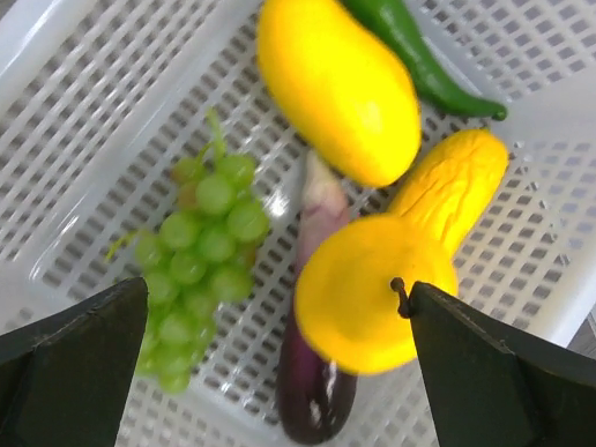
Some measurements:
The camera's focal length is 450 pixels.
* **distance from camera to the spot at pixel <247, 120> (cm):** 27
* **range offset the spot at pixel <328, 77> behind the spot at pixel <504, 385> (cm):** 15
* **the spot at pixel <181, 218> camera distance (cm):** 22
